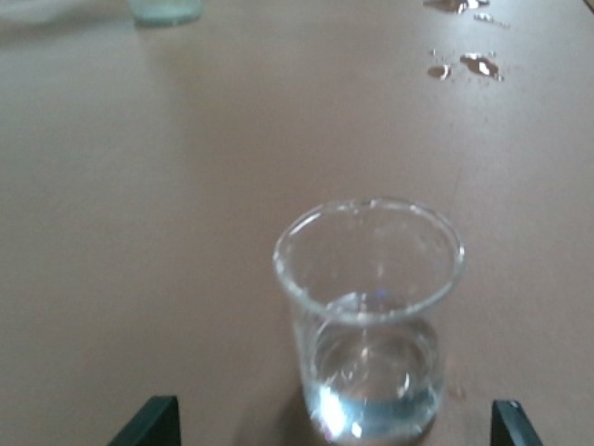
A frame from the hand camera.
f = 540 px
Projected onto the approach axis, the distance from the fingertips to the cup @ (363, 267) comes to 6 centimetres.
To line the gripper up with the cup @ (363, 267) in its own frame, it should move 1 centimetre right and 3 centimetres up.
